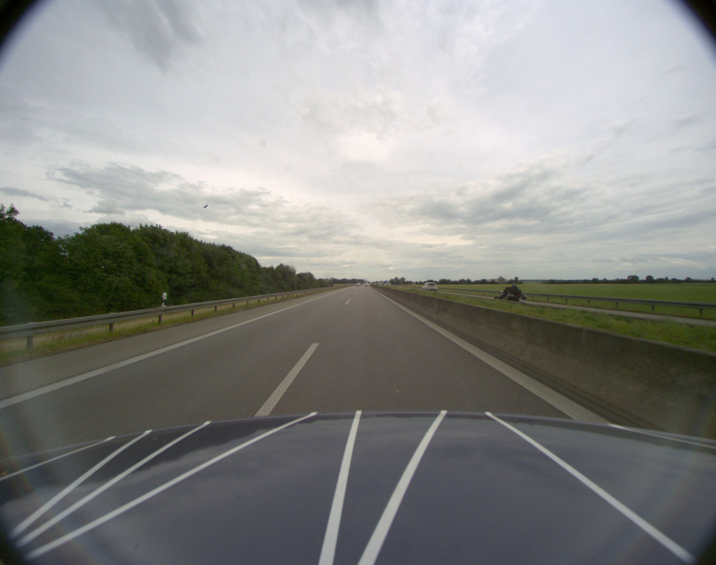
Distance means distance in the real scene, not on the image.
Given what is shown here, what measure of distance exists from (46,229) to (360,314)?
90646 millimetres

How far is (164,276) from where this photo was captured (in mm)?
38352

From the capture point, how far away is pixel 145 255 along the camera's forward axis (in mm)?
37171

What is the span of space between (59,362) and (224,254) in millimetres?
64214

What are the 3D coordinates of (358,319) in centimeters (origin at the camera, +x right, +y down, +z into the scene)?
(-4, 154, 1141)

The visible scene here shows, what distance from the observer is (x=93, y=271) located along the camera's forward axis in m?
30.1

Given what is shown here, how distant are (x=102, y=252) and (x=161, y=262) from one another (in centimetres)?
860

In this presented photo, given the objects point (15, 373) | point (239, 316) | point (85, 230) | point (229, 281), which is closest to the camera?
point (15, 373)

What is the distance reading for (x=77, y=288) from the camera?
2834cm

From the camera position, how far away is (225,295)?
4974 cm

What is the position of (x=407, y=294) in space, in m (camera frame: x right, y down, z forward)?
(3.24, 0.63, 16.91)

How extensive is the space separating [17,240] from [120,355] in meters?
33.9

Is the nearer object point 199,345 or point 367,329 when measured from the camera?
point 199,345

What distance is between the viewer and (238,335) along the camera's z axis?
8.49m

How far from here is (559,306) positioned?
1830 centimetres

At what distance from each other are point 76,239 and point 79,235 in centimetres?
510

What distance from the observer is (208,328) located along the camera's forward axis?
10.0m

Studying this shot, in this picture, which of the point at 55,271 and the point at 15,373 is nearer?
the point at 15,373

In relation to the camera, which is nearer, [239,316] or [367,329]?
[367,329]

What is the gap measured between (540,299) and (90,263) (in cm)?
4650

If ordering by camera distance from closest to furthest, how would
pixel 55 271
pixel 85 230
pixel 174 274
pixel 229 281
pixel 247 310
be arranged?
pixel 247 310 < pixel 55 271 < pixel 85 230 < pixel 174 274 < pixel 229 281

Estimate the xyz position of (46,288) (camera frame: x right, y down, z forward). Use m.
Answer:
(-30.71, 0.27, 24.70)

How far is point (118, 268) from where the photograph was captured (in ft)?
107
